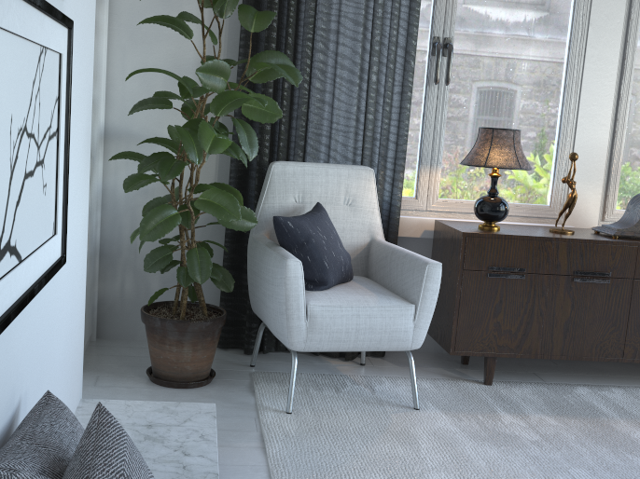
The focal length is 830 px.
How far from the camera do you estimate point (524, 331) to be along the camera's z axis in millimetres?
3243

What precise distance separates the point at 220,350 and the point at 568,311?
141 centimetres

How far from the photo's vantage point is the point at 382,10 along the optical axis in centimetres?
332

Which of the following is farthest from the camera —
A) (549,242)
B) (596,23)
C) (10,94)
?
(596,23)

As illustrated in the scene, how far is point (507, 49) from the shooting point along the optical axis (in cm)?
359

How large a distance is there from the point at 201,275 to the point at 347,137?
3.08ft

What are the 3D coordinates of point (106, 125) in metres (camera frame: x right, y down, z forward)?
(-0.88, -0.47, 3.38)

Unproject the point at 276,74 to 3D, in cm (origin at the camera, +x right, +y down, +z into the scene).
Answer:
(-15, -58, 287)

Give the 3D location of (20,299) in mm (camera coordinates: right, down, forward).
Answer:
(-497, 100, 1346)

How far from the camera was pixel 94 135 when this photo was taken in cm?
313

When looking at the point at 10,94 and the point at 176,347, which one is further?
the point at 176,347

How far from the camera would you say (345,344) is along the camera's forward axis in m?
2.82

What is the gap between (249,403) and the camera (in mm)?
2861

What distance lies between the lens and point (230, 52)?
3.41 metres

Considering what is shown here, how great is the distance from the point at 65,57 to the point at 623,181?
2.80m

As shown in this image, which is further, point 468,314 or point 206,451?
point 468,314

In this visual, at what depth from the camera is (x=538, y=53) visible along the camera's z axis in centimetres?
362

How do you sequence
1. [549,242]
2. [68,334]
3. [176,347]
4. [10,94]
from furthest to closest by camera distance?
[549,242] → [176,347] → [68,334] → [10,94]

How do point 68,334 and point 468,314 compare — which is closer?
point 68,334

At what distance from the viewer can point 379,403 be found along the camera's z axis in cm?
296

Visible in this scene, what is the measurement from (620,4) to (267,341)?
2.09 m

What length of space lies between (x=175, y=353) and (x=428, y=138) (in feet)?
4.74

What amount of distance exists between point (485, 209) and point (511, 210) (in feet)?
1.58
